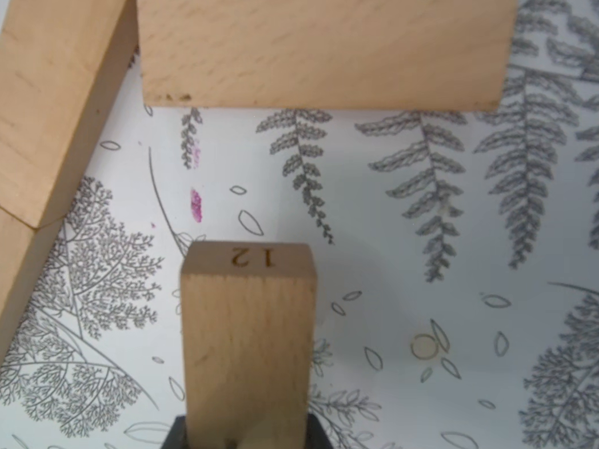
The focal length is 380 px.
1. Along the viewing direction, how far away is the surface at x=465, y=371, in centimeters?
11.8 cm
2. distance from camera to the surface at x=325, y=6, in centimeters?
7.8 cm
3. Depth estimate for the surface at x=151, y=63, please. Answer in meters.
0.080 m
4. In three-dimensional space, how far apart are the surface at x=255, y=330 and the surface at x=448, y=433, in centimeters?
8.3 cm
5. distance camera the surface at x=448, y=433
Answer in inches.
4.9 in
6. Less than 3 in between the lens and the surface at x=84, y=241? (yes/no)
no
